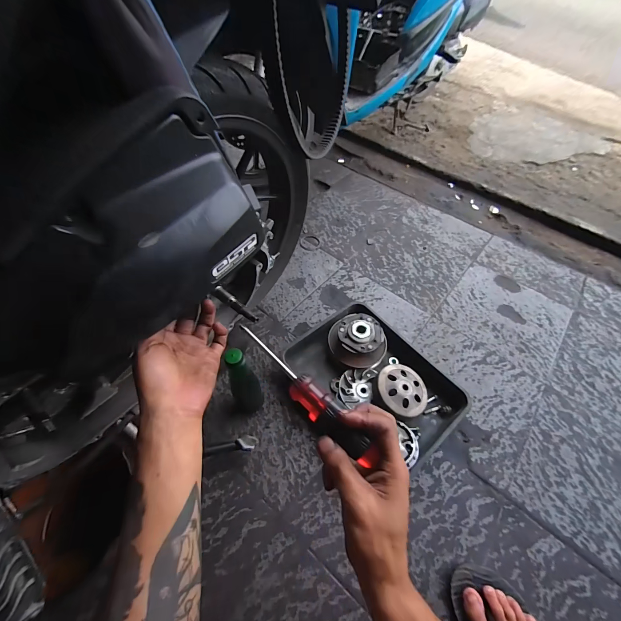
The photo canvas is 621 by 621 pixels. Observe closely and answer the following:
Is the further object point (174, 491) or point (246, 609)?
point (246, 609)

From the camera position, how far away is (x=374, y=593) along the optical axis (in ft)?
0.739

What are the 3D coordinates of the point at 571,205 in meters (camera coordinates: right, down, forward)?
(1.057, -0.425, 1.179)

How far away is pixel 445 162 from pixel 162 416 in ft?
4.943

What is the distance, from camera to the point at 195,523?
25.3cm

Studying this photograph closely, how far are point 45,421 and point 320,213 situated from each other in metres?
0.908

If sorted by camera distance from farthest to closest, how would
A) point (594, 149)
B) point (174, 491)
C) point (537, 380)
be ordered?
point (594, 149) > point (537, 380) > point (174, 491)

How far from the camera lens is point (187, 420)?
0.266m

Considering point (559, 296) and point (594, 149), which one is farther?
point (594, 149)

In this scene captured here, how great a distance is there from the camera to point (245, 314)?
1.388ft

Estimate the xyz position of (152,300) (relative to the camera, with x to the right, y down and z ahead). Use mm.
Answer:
(-129, -8, 238)

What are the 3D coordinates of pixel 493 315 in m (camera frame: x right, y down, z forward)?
(0.503, 0.013, 0.800)

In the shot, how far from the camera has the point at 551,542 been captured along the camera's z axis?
51.0 centimetres

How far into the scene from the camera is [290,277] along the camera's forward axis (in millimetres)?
850

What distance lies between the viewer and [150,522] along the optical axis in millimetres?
233

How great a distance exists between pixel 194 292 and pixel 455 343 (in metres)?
0.683

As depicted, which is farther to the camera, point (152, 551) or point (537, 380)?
point (537, 380)

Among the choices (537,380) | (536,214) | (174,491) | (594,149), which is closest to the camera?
(174,491)

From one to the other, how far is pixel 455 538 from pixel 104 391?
62.1 cm

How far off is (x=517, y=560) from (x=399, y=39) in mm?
1550

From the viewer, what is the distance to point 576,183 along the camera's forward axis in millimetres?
1294

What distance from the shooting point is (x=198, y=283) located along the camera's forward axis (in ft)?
0.870

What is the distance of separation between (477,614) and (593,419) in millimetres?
474
